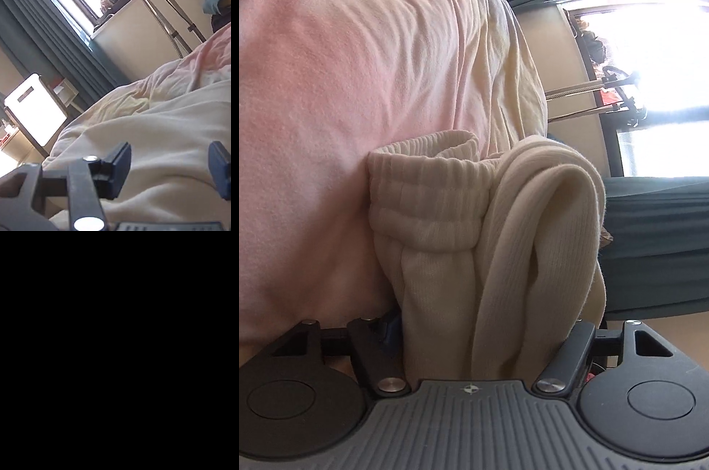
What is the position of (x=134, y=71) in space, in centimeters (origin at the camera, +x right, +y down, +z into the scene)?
(13.8, -32.5, 199.5)

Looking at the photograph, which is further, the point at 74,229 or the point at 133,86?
the point at 133,86

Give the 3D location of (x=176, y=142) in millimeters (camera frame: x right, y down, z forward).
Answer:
(54, 25, 237)

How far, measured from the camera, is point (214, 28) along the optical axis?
1.298 metres

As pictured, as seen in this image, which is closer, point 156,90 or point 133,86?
point 156,90

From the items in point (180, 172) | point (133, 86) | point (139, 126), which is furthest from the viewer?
point (133, 86)

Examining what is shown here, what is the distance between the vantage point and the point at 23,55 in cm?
212.5

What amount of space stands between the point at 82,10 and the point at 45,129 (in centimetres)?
102.8

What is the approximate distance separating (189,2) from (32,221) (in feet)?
5.816

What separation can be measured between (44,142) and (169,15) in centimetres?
108.0

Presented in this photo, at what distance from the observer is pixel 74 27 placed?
6.158 ft

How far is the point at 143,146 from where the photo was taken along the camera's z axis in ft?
0.884

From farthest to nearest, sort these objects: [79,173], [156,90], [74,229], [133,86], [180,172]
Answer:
[133,86]
[156,90]
[180,172]
[79,173]
[74,229]

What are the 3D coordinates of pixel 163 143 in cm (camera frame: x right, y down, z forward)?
(4.4, 2.6, 24.9)

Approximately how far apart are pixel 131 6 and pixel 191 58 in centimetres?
132.3

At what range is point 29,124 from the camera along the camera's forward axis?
4.849ft

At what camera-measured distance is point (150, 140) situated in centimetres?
26.6

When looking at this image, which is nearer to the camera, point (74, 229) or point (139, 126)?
point (74, 229)

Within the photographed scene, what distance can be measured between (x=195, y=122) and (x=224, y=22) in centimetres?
117.8

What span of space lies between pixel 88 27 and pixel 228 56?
65.92 inches

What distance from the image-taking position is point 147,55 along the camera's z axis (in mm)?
1881

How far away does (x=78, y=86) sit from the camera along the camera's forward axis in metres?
2.112

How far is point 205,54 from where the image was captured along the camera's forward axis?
52.0 cm
